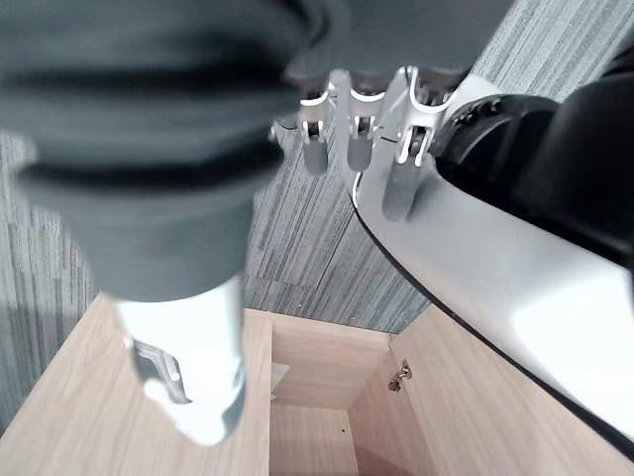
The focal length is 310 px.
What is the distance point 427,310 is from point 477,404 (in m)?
0.263

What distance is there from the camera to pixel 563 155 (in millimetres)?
87

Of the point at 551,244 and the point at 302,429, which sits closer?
the point at 551,244

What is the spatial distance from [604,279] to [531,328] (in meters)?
0.021

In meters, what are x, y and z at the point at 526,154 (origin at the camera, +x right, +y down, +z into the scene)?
(0.074, -0.033, 0.103)

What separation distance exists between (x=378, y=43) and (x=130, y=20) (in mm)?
51

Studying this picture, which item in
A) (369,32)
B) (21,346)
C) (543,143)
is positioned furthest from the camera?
(21,346)

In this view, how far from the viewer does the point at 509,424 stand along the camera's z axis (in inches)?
19.78

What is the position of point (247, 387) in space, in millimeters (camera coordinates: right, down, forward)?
(-95, 232, 543)

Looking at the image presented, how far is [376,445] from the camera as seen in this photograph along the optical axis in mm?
749

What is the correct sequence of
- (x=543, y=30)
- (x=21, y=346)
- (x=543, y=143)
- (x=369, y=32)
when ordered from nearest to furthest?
(x=369, y=32), (x=543, y=143), (x=543, y=30), (x=21, y=346)

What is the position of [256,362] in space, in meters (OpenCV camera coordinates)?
(-0.089, 0.210, 0.605)

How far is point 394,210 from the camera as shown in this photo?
12.8cm

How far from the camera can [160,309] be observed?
0.071 m

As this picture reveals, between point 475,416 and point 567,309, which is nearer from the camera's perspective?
point 567,309

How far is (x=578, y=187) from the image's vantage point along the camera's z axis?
3.22 inches

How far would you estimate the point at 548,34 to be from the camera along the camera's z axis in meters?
0.504

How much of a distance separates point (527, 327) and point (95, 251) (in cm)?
10.8

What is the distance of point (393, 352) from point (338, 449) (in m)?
0.285

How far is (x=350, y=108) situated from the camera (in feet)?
0.412

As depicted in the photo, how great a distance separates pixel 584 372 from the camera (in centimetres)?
8.2

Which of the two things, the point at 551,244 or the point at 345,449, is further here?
the point at 345,449

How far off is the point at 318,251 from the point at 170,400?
24.90 inches
